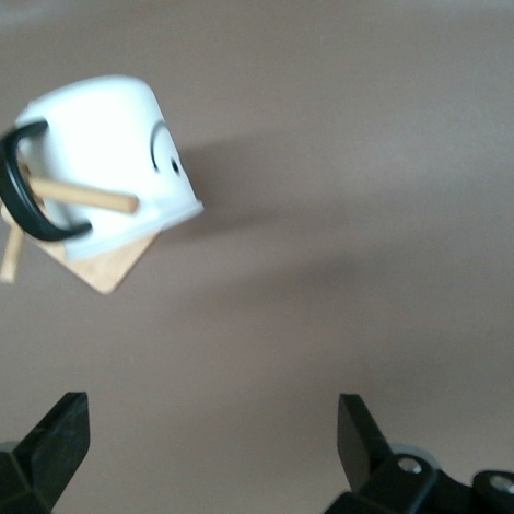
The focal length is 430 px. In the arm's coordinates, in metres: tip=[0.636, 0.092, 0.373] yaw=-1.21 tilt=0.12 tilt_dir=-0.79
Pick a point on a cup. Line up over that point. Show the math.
Cup: at (113, 165)
Where the gripper would land: (201, 293)
Offset right in the image ≈ -0.050 m
Offset up in the image ≈ 0.110 m
Image right, in the arm's axes = (cos(yaw), sin(yaw)) = (cos(-1.21), sin(-1.21)) = (0.353, -0.936)
Image up, in the arm's axes = (-sin(yaw), cos(yaw)) = (0.936, 0.353)
Move = offset right × image right + offset up × image up = -0.050 × (0.353, -0.936) + 0.110 × (0.936, 0.353) = (0.085, 0.086) m
New position = tip + move = (0.636, 0.092) + (0.085, 0.086) = (0.721, 0.178) m
Distance to move = √(0.085² + 0.086²) = 0.121 m
Lined up to begin with (within 0.02 m)? 0.121 ≥ 0.02, so no
